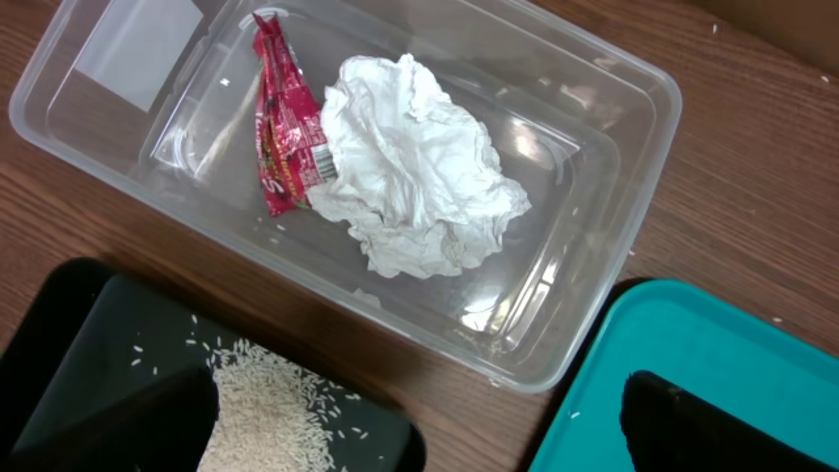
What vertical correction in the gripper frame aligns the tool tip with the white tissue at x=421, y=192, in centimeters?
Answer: 2.7 cm down
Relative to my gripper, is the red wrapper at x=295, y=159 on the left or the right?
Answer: left
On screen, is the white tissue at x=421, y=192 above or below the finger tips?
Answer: above
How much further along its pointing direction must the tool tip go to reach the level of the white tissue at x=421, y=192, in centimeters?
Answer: 20.1 cm
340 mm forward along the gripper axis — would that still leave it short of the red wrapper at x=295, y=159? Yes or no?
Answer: no
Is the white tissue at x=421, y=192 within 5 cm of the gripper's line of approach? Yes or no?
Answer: yes
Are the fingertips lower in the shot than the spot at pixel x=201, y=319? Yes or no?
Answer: yes
